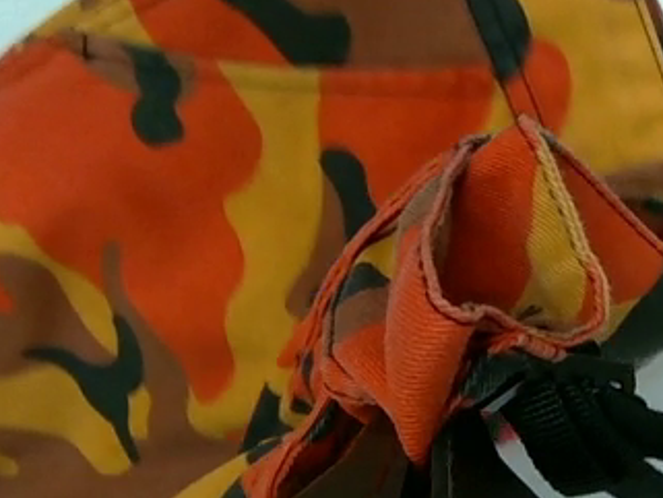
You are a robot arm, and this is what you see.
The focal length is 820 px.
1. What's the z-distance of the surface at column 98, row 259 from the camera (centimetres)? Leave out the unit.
33.0
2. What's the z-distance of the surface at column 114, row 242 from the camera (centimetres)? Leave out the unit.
32.6
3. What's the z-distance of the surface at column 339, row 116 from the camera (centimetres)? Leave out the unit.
27.5
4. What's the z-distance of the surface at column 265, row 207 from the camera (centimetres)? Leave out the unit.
29.8
